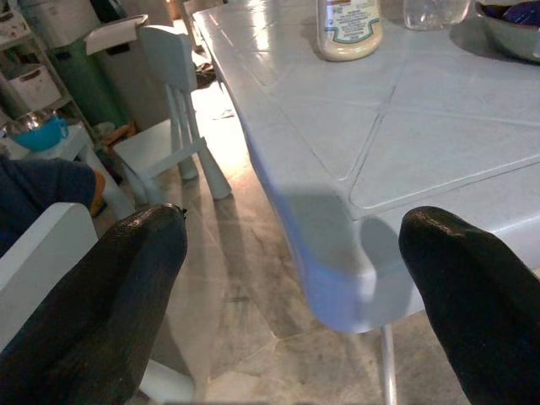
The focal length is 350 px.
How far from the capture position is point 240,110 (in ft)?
0.94

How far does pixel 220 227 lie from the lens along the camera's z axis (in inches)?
48.18

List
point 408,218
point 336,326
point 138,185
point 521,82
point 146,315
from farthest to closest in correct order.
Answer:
point 138,185 → point 521,82 → point 336,326 → point 408,218 → point 146,315

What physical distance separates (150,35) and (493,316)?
51.46 inches

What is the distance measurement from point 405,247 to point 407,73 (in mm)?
228

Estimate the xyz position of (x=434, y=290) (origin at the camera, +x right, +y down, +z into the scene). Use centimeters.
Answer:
(4.0, 2.2, 8.3)

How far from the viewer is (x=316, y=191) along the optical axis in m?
0.18

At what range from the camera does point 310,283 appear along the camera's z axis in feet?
0.50

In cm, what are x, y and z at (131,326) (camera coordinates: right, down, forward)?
(-2.8, 2.4, 6.7)

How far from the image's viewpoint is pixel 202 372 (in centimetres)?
86.2

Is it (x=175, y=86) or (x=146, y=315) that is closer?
(x=146, y=315)

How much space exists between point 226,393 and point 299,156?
79.1 cm

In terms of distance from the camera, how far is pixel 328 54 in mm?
329

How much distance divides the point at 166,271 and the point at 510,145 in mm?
189

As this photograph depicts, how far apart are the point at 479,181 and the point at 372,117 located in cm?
9.0

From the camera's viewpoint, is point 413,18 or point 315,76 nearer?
point 315,76

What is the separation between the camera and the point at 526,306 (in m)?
0.06

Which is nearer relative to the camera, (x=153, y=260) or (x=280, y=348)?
(x=153, y=260)

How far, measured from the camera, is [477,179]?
16.7 cm

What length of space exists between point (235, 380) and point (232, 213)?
59.0 cm

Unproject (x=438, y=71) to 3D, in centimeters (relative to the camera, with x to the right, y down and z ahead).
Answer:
(13.4, -10.7, 27.5)

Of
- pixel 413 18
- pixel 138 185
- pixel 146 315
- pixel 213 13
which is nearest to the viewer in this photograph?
pixel 146 315

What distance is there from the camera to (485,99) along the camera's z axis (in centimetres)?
22.7
